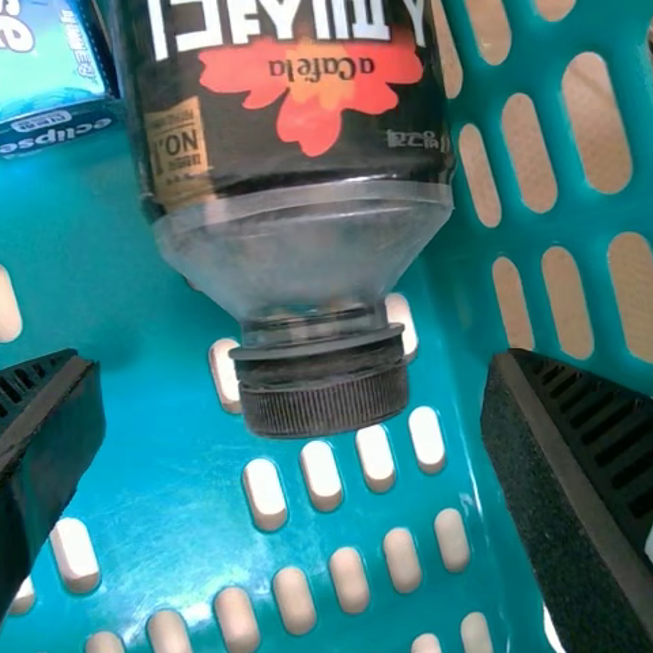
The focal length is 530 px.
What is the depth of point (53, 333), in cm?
14.6
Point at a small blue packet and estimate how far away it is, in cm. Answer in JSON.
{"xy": [23, 67], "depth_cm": 12.0}
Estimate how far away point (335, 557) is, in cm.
16.5
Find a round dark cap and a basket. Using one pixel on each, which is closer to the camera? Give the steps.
Round dark cap: pixel (305, 391), depth ~ 10.5 cm
Basket: pixel (204, 531), depth ~ 15.7 cm
Depths: 10.5 < 15.7
Closer to the camera: round dark cap
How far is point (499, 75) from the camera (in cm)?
11.5
